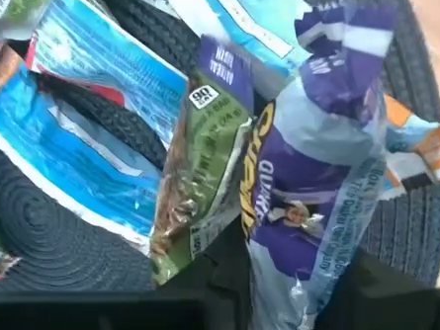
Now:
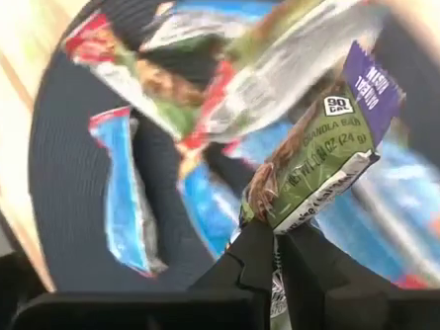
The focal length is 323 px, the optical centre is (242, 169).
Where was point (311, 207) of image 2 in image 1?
moved
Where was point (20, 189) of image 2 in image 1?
out of view
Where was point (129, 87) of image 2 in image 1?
out of view
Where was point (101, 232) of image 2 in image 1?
out of view
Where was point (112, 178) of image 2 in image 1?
out of view
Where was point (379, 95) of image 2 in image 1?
moved
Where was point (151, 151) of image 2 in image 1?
out of view
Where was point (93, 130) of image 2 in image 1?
out of view
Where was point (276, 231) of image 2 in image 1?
on the gripper
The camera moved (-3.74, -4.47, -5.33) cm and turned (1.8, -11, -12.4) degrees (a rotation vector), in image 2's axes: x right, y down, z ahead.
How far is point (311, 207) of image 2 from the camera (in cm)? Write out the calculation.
Match in image 1: it moved, so can't triangulate
Depth: about 8.7 cm
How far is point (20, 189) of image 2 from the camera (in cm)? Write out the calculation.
Match in image 1: out of view, so can't triangulate
Depth: about 32.7 cm
